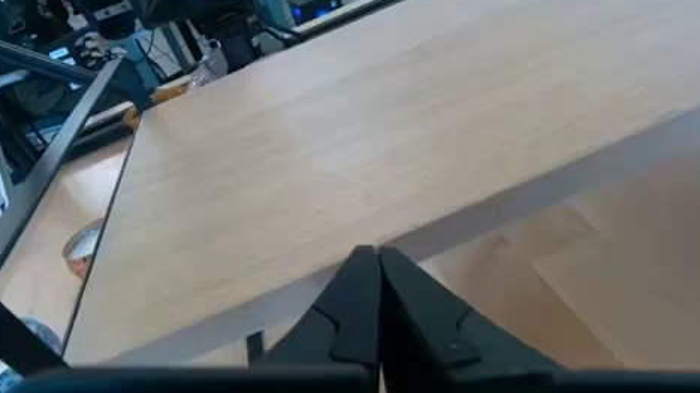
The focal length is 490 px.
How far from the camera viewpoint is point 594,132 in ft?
0.45

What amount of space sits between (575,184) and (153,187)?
15.7 centimetres

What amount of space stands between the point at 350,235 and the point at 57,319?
38.0cm

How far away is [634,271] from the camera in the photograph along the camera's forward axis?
10.60 inches

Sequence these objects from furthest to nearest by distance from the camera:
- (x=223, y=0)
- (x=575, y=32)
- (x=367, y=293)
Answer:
(x=223, y=0), (x=575, y=32), (x=367, y=293)

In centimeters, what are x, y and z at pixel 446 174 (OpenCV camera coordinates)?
(2.8, -0.7, 14.2)

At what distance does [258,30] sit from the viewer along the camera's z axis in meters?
0.73

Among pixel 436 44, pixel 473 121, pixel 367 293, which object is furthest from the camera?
pixel 436 44

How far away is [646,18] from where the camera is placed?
17.7cm

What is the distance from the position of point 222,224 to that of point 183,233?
1.5cm

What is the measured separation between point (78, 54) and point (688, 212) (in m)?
2.09

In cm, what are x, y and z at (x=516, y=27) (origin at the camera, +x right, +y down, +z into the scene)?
(7.1, -7.2, 20.8)

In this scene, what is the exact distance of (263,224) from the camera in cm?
15.1

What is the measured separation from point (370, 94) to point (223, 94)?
0.10 m

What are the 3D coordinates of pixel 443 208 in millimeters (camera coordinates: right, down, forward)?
(25, 3, 131)

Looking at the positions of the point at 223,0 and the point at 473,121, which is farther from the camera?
the point at 223,0

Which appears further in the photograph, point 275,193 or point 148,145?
point 148,145

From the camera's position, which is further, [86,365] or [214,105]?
[214,105]

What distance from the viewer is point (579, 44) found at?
0.18 meters

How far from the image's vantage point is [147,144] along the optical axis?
0.24m

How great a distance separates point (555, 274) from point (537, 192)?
0.17m

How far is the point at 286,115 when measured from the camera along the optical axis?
213mm

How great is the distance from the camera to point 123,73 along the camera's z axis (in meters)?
0.27
